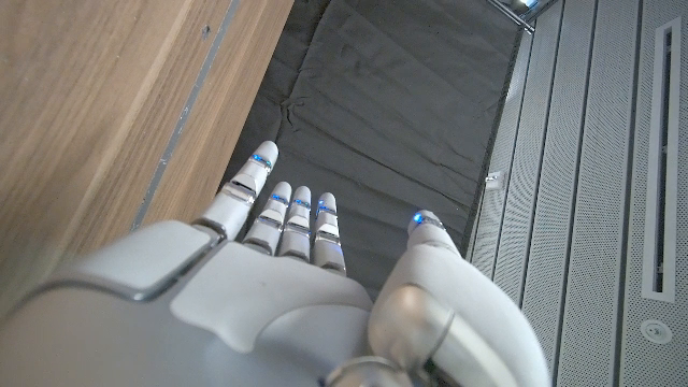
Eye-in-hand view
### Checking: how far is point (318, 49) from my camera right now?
Roughly 0.733 m

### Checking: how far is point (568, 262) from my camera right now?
Roughly 1.209 m

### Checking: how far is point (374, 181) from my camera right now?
Roughly 0.781 m

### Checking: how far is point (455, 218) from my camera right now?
Roughly 0.880 m

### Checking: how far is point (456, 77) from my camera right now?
Roughly 0.911 m

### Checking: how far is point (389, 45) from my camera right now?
Roughly 0.826 m

